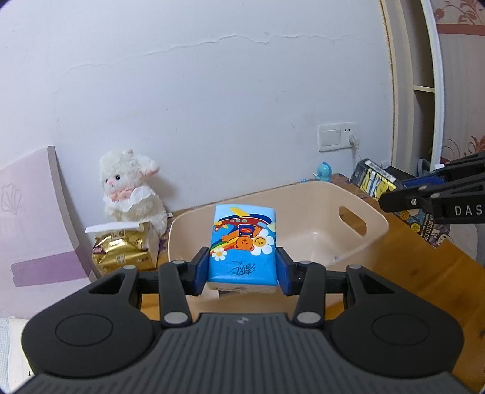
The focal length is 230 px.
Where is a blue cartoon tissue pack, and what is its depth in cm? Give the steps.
Position in the image: (243, 244)
Endpoints: (210, 245), (275, 250)
Size in the image = √((275 - 210)² + (250 - 245)²) = 65 px
Real size ≈ 4.2 cm
Distance from the camera = focal length × real size / size in the image = 230 × 4.2 / 65 = 14.9 cm
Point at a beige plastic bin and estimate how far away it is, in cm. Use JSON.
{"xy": [312, 232], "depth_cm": 45.1}
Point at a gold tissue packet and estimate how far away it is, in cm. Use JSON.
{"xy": [122, 244], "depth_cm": 41.3}
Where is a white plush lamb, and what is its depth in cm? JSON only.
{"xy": [130, 200], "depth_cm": 46.2}
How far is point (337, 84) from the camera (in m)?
0.62
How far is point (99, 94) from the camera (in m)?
0.46
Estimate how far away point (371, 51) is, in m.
0.59
